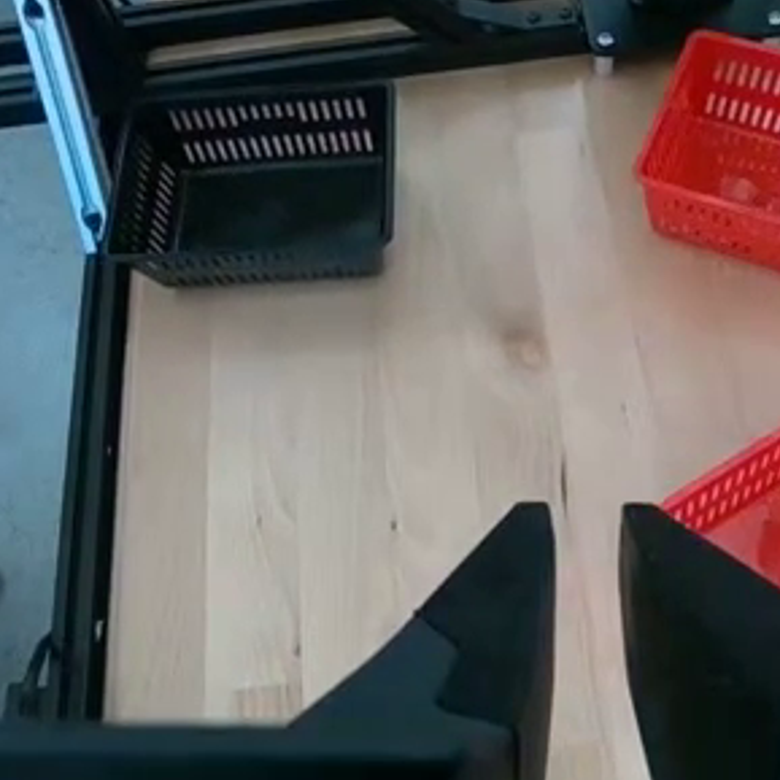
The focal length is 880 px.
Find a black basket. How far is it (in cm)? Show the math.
Location: (255, 190)
Edges: (114, 195), (391, 178)
Span in pixels = √((391 − 114)² + (195 − 178)²) = 278 px
True span ≈ 15.7 cm
Depth = focal length × true span ÷ span in pixels = 880 × 15.7 ÷ 278 = 49.7 cm
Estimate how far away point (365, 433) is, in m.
0.470
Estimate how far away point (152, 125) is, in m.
0.519
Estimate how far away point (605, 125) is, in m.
0.547
